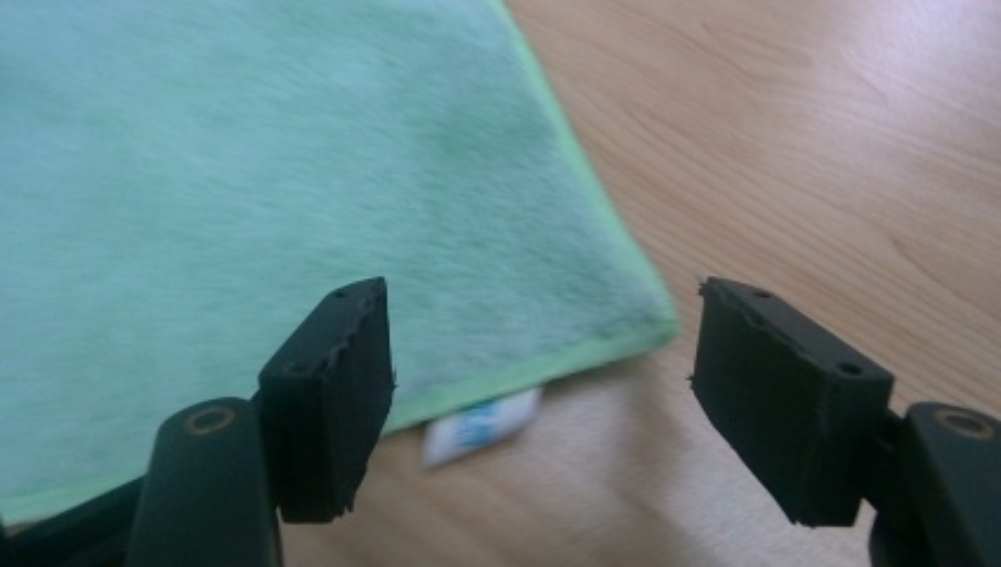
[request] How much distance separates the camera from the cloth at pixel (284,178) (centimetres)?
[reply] Around 14.5 centimetres.
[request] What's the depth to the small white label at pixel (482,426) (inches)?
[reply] Roughly 4.6 inches from the viewpoint.
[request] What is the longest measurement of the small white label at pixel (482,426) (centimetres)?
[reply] Around 2.8 centimetres, longest side.
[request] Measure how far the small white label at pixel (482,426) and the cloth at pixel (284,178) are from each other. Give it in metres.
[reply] Straight line: 0.089 metres.
